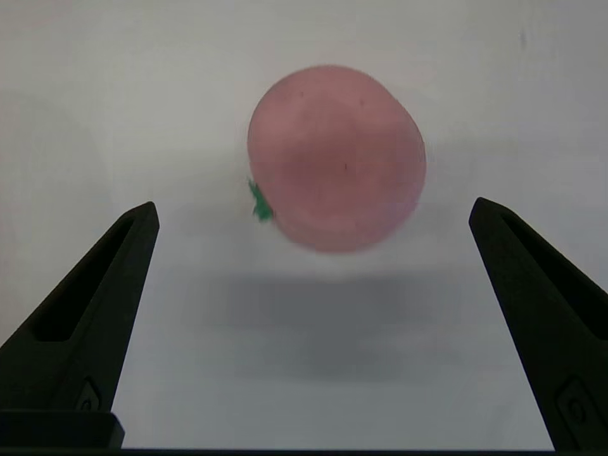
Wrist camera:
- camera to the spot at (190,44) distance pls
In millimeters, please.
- About 176 millimeters.
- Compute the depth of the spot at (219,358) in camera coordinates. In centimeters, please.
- About 20 centimeters.
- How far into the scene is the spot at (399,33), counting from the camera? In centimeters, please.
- About 18 centimeters.
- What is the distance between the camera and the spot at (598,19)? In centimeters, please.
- About 19 centimeters.
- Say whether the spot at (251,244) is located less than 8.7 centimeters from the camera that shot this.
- No.
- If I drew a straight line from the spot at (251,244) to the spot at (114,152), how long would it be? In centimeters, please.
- About 8 centimeters.
